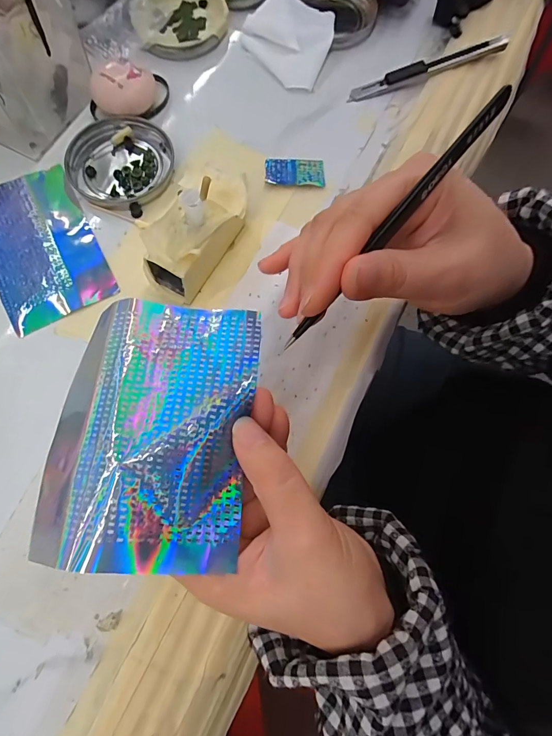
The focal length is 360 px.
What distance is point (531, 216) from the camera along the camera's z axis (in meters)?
0.223

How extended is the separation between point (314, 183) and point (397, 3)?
0.647 ft

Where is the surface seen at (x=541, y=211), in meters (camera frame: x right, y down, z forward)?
(0.140, -0.081, 0.216)

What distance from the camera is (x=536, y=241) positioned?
228 mm

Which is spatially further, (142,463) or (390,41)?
(390,41)

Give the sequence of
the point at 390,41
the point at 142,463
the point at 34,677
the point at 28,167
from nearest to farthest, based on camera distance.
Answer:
the point at 142,463 → the point at 34,677 → the point at 28,167 → the point at 390,41

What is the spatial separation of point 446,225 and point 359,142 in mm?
173

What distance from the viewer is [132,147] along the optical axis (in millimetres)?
284

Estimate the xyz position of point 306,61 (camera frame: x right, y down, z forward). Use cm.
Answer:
(2.1, -24.7, 32.0)

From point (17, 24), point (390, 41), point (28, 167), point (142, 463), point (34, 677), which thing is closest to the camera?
point (142, 463)

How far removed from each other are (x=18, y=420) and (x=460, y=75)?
1.409ft

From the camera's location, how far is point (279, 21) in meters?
0.329

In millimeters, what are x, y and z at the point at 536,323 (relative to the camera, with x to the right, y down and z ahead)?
(144, -22, 219)

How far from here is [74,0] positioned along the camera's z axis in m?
0.328

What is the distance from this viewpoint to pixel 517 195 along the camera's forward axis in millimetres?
225

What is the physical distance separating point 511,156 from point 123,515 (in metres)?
1.997

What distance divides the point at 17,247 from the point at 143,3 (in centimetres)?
24.6

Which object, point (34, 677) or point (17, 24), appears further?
point (17, 24)

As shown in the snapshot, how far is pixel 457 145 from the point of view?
160mm

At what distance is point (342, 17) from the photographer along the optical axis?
35.1 centimetres

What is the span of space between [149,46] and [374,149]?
0.683ft

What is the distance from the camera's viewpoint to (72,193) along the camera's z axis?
10.43 inches

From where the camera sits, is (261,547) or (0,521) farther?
(0,521)
